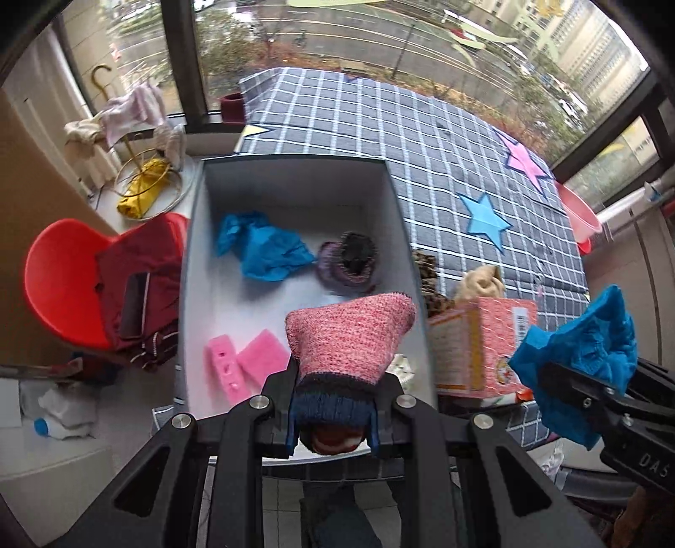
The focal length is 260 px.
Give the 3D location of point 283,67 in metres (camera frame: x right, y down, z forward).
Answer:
(-0.112, -0.518, 0.436)

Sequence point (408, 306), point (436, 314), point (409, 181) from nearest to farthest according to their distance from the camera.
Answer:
point (408, 306), point (436, 314), point (409, 181)

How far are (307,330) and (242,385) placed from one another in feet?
0.545

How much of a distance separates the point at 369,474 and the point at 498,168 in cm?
62.2

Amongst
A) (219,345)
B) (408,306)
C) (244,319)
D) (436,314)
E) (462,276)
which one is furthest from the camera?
(462,276)

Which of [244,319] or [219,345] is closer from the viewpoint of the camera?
[219,345]

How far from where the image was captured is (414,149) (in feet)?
1.357

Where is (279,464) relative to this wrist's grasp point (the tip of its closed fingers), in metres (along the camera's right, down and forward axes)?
(-0.039, 0.097, 0.028)

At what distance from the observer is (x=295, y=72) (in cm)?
42.8

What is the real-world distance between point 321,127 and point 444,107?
0.340m

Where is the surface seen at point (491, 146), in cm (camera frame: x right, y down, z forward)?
(38.5, -33.9, 46.7)

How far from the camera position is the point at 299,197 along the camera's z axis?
0.312 metres

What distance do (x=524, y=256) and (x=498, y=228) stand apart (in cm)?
7.7

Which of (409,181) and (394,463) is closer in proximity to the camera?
(394,463)

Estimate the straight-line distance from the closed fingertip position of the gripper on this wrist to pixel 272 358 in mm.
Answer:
142

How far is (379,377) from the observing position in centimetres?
8.1

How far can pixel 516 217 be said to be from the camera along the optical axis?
41.4 centimetres

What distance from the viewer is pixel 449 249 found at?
359mm

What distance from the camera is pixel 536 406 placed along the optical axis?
0.298 meters

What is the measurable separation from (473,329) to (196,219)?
0.256 meters

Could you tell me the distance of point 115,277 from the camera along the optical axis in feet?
1.546

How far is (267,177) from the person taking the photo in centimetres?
26.5

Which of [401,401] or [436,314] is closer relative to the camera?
[401,401]

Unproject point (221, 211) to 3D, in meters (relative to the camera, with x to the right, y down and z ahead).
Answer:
(-0.137, -0.095, 0.292)

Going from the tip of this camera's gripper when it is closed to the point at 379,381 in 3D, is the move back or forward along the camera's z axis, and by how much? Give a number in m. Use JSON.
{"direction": "back", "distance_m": 0.042}

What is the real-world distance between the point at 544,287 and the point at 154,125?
1.114m

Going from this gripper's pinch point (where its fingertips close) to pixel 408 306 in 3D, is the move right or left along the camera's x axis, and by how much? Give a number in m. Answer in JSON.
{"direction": "right", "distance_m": 0.031}
